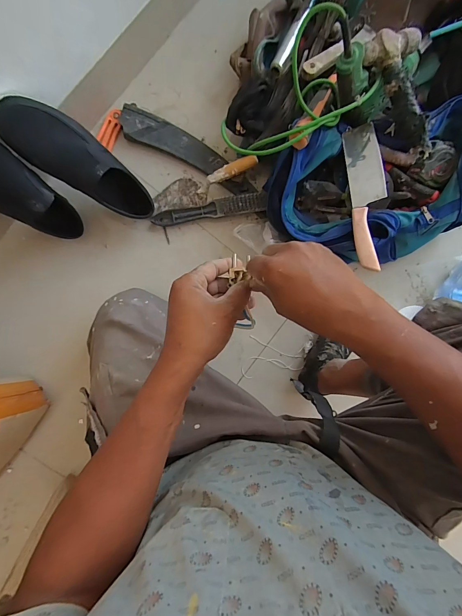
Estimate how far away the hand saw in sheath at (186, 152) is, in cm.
65.0
